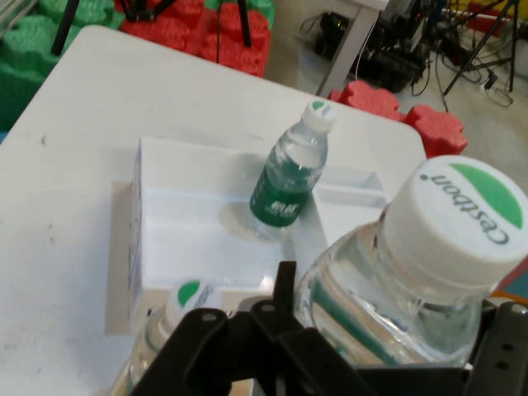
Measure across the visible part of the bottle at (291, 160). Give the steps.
True size ≈ 5.9 cm
Edge pixels: (271, 149), (319, 177)
Size in the image = √((319 − 271)² + (177 − 149)²) = 56 px
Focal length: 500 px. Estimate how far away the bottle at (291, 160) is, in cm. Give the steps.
Depth = focal length × true size / size in the image = 500 × 5.9 / 56 = 52.7 cm
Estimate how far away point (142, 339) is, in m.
0.319
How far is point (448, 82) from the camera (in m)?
2.392
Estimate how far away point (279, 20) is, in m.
2.259
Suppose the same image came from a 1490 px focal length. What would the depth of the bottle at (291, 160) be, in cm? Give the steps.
Depth = focal length × true size / size in the image = 1490 × 5.9 / 56 = 157.0 cm
